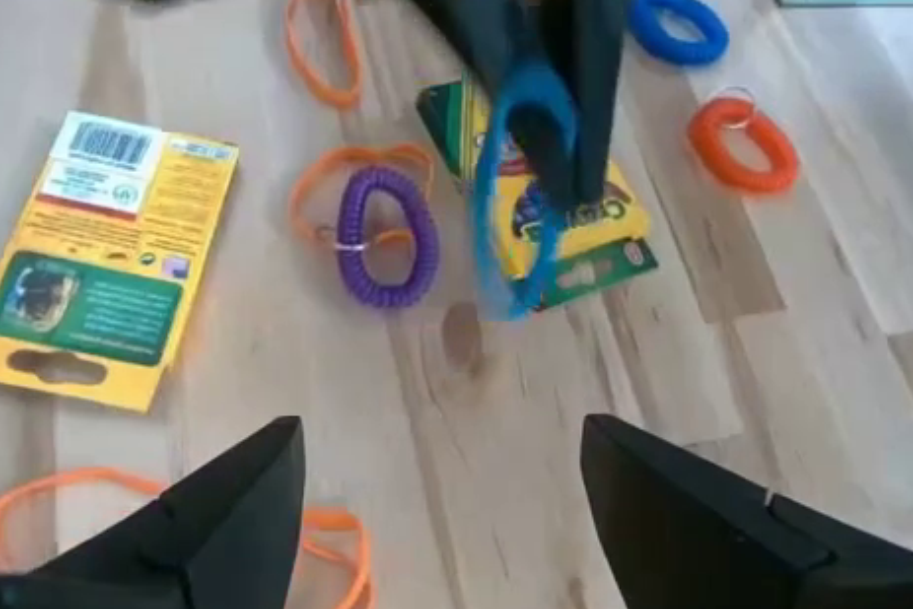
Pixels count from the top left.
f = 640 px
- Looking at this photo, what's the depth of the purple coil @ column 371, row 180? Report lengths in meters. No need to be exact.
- 0.26 meters
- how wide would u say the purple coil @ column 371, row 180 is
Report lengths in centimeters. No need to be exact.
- 4 centimeters
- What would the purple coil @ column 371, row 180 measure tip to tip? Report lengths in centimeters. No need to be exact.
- 6 centimeters
